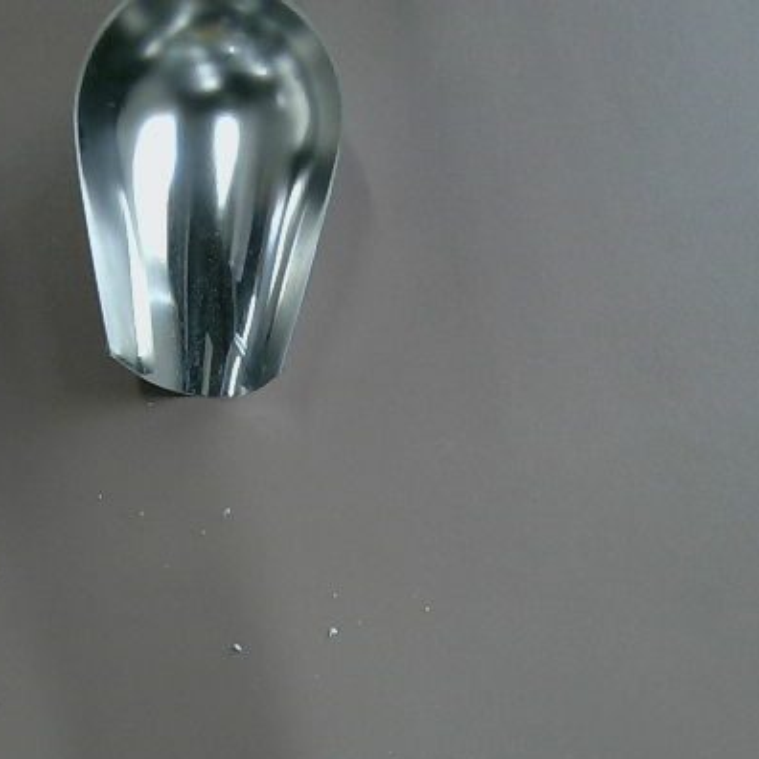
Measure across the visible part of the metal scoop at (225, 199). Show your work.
Real size ≈ 8.9 cm
Edge pixels: (83, 199), (328, 199)
Apparent size = 328 - 83 = 245 px
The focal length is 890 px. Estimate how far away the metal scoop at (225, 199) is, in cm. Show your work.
Depth = focal length × real size / apparent size = 890 × 8.9 / 245 = 32.3 cm
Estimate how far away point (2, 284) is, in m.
0.364
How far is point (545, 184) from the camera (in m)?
0.337
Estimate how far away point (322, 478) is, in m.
0.351
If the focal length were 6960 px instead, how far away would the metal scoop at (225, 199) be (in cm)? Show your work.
Depth = focal length × real size / apparent size = 6960 × 8.9 / 245 = 252.8 cm
